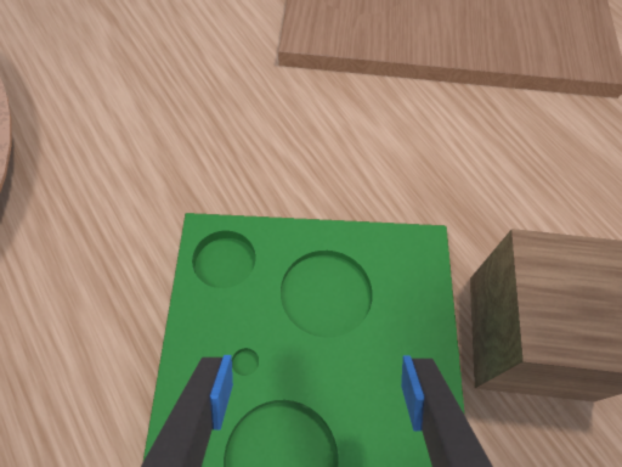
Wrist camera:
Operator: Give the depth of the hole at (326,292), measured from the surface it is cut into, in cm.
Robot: 0.5 centimeters
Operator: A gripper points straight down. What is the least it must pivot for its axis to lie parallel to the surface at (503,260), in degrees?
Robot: 0 deg
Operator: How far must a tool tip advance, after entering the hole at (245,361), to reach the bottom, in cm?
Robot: 0.4 centimeters
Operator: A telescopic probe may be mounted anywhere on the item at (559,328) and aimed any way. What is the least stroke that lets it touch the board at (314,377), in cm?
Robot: 0.8 centimeters
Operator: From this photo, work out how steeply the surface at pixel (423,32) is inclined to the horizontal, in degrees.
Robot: 0 deg
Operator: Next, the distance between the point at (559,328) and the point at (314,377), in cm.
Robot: 8.2 centimeters
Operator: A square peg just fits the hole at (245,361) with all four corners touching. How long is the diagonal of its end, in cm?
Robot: 1.0 centimeters
